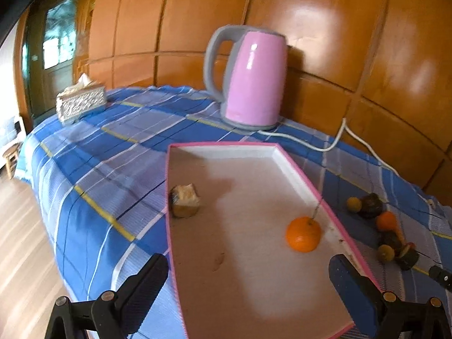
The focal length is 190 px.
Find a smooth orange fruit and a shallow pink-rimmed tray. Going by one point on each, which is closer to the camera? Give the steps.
Smooth orange fruit: pixel (304, 230), depth: about 19.2 cm
Shallow pink-rimmed tray: pixel (259, 304), depth: about 15.8 cm
Depths: 15.8 < 19.2
Closer to the camera: shallow pink-rimmed tray
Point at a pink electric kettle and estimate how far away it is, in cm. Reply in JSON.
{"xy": [250, 97], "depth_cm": 37.5}
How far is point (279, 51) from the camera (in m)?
0.319
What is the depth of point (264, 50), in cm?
30.9
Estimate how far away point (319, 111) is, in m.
0.510
